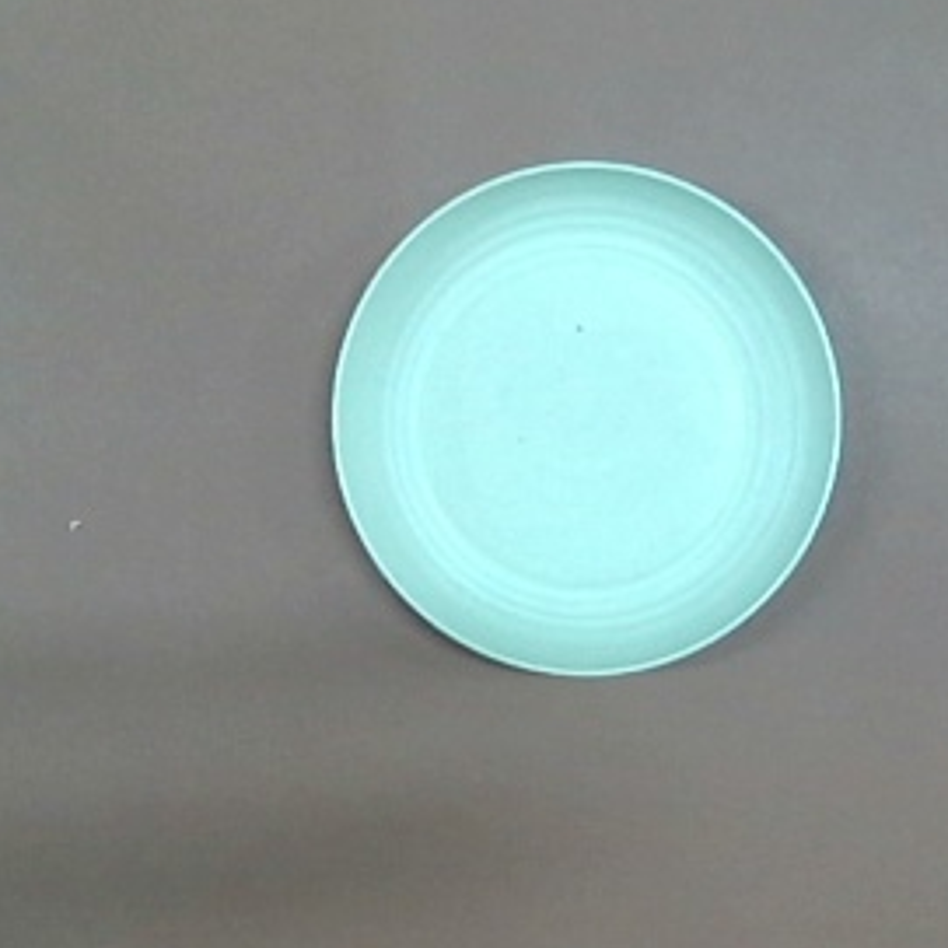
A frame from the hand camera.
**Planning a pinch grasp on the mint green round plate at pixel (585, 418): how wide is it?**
~9.0 in

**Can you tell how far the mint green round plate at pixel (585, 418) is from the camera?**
~24.3 in

